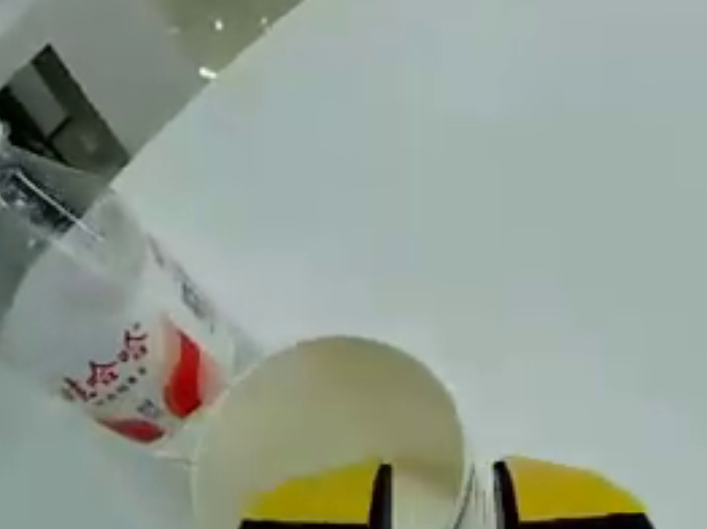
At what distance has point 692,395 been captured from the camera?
17.2 cm

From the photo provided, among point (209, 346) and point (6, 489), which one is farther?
point (6, 489)

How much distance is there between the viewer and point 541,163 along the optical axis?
0.266m

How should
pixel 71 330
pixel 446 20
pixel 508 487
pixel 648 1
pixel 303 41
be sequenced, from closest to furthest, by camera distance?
pixel 508 487 → pixel 71 330 → pixel 648 1 → pixel 446 20 → pixel 303 41

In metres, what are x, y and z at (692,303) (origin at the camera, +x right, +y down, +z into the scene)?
(0.129, 0.017, 0.191)

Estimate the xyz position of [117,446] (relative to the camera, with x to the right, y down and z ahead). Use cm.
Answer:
(-12.0, 9.1, 25.9)

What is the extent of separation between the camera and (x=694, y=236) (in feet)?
0.680

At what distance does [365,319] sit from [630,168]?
0.463 ft

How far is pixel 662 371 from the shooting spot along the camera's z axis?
18.2 cm

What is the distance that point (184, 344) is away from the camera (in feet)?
0.520

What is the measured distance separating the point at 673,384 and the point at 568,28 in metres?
0.250

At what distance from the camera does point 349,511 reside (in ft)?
0.307

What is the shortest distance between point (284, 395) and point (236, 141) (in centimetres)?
26.8

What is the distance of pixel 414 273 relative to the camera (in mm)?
255

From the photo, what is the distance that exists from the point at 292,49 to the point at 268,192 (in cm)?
17.1

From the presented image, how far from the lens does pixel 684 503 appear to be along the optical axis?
15.2 centimetres

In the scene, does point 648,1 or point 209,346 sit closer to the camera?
point 209,346

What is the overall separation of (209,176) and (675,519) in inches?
12.87

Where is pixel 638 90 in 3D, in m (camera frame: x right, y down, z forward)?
(0.152, -0.094, 0.271)

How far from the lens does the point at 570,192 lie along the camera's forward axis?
0.814ft

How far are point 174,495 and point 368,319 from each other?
0.119 meters

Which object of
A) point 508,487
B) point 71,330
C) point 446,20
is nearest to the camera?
point 508,487

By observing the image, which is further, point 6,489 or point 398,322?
point 6,489
